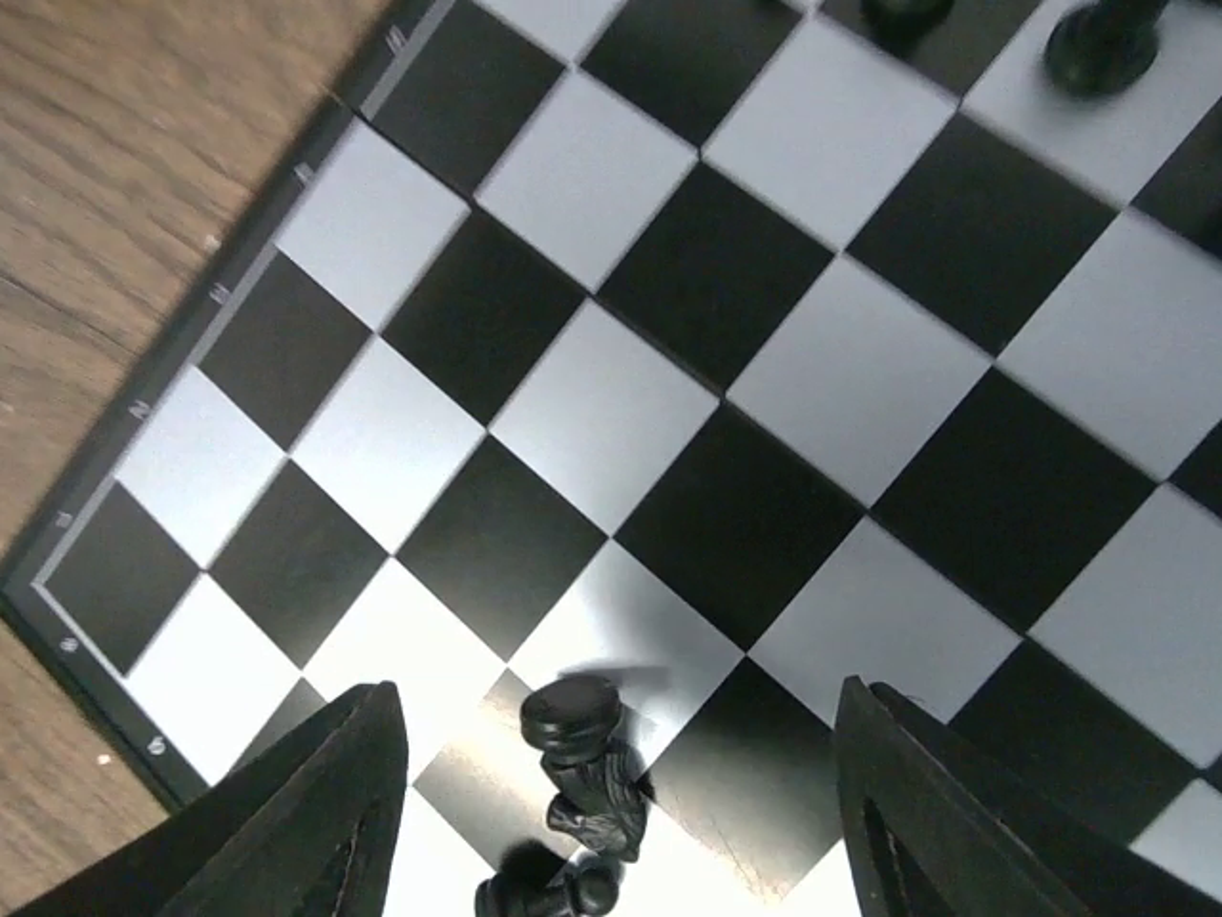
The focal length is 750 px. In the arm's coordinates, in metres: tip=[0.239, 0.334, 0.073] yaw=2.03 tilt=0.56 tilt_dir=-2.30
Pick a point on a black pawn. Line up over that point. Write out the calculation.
Black pawn: pixel (1100, 48)
Going straight down, the gripper lands at: (669, 668)
Offset right in the picture ≈ 0.071 m
Offset up in the picture ≈ 0.100 m
Picture right, in the arm's axes = (cos(yaw), sin(yaw)) = (cos(2.03), sin(2.03)) = (-0.443, 0.896)
Picture up, in the arm's axes = (-sin(yaw), cos(yaw)) = (-0.896, -0.443)
Move = offset right × picture right + offset up × picture up = 0.071 × (-0.443, 0.896) + 0.100 × (-0.896, -0.443) = (-0.121, 0.019) m
New position = tip + move = (0.239, 0.334) + (-0.121, 0.019) = (0.118, 0.353) m
Length of the move = √((-0.121)² + 0.019²) = 0.122 m
Lined up before moving (within 0.02 m)? 0.122 ≥ 0.02, so no
